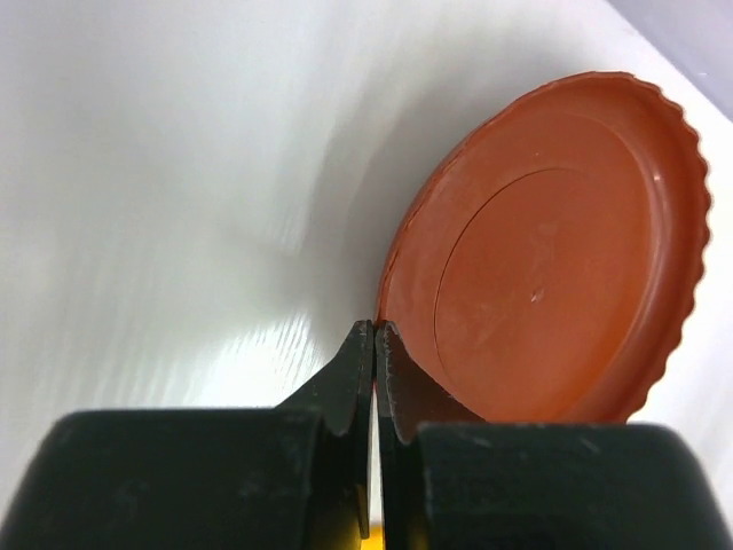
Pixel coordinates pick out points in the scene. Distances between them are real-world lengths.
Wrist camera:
- Compute the norm of the vector from the spot at pixel 682,391 to the spot at pixel 305,39. A rough figure will do. Reply in plain English.
- roughly 36 cm
- What's the depth of the spot at pixel 406,355 in this frame? A rough figure will do. Reply in plain English.
- 11 cm from the camera.
- does the spot at pixel 577,375 sit further than 50 cm away from the lens
Reply YES or NO.
- NO
- How much distance separates the camera from the spot at pixel 109,128? A rough figure will do. Reply in plain English.
- 12 cm, roughly.
- depth from camera for the spot at pixel 118,405
A rough figure will do. Reply in plain English.
- Roughly 14 cm from the viewpoint.
- What's the range from the camera to the spot at pixel 305,39? A rough figure will do. Reply in plain English.
- About 14 cm.
- Could you estimate how far the spot at pixel 206,72 is from the camera? A rough figure will do. Reply in plain English.
- It's about 13 cm away.
- For this image, determine the depth of the spot at pixel 682,391. A rough figure will do. Reply in plain English.
- Depth: 33 cm.
